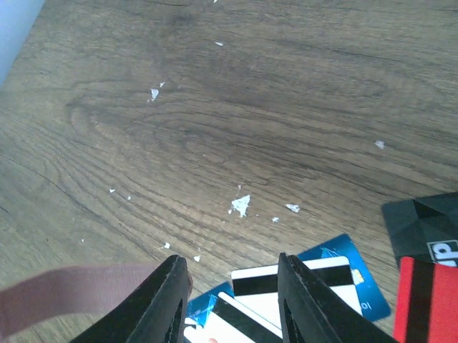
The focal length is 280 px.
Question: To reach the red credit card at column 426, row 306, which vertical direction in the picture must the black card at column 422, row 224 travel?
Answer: Down.

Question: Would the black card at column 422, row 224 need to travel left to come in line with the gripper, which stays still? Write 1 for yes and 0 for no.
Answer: 1

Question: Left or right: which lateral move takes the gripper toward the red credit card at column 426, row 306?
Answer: Right.

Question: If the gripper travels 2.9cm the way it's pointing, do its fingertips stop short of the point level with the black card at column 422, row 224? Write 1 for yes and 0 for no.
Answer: 1

